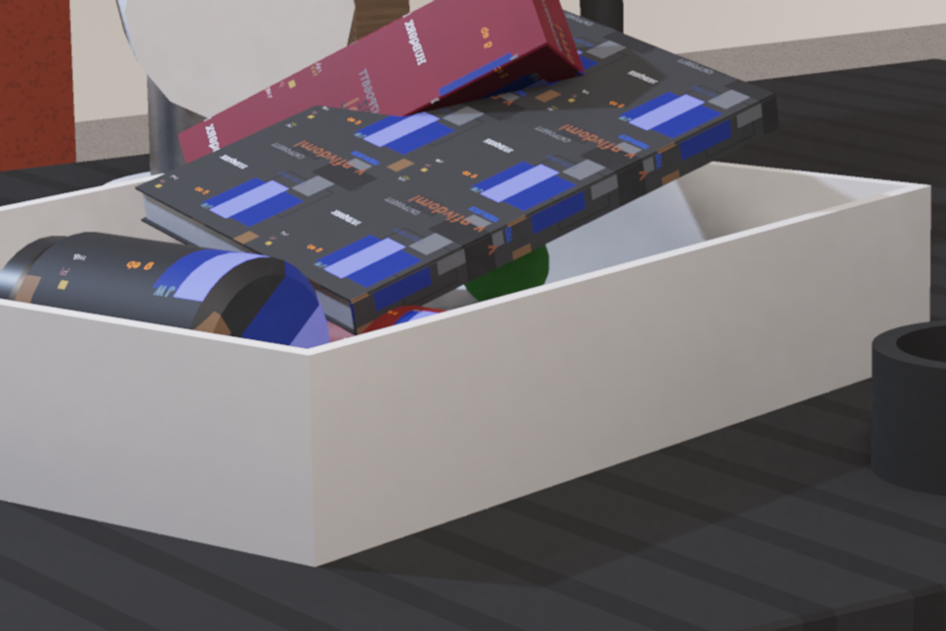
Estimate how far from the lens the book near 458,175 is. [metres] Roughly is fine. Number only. 1.5
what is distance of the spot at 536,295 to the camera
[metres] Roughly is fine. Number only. 1.3
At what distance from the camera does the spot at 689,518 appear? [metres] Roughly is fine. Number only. 1.3
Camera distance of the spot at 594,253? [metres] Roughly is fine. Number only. 1.6
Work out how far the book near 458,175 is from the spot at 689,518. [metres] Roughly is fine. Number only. 0.2
